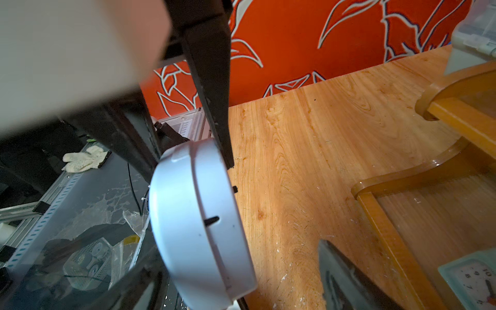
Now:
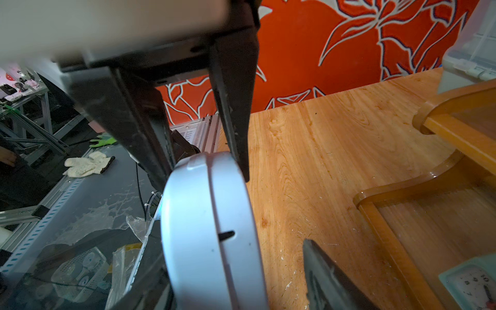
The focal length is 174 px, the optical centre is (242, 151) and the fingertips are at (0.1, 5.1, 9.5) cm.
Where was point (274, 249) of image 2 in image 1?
[270, 242]
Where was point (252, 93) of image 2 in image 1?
[228, 83]
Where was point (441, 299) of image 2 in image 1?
[440, 292]
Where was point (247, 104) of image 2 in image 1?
[224, 95]
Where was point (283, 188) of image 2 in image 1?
[280, 180]
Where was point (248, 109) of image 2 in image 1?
[225, 99]
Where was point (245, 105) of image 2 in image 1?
[222, 96]
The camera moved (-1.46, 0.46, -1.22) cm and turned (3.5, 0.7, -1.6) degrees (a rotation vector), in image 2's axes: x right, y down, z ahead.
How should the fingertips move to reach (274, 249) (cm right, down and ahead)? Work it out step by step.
Match in image 1: (270, 242)
Lens distortion: small
Corrected for the turn = (270, 242) rotated by (-3.5, -0.7, 1.6) degrees = (266, 257)
Parallax in x = 266 - 274 = -8 px, too small to triangulate
Estimated depth ≈ 27.4 cm
Right of the camera ≈ 5.1 cm
Down from the camera ≈ 14.6 cm
From the fingertips = (right, down, depth) - fingertips = (5.1, 14.6, 27.4) - (0.1, 5.1, 9.5) = (5.0, 9.5, 17.9) cm
Between the fingers? no
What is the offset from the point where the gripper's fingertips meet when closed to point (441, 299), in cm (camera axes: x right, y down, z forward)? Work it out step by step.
Match in image 1: (440, 292)
Lens distortion: small
Corrected for the turn = (440, 292) rotated by (-3.5, -0.7, 1.6) degrees = (441, 314)
Parallax in y = 314 - 299 = 15 px
Pixels from centre = 314 - 151 = 163 px
Depth = (focal length · move down - pixels from centre · move ahead) / parallax = (174 · 0.46 - 163 · (-1.22)) / 15 = (80.04 - (-198.86)) / 15 = 278.9 / 15 = 18.6 cm
Right of the camera ≈ 21.3 cm
Down from the camera ≈ 14.9 cm
From the fingertips = (right, down, depth) - fingertips = (21.3, 14.9, 18.6) - (0.1, 5.1, 9.5) = (21.2, 9.8, 9.1) cm
Between the fingers? no
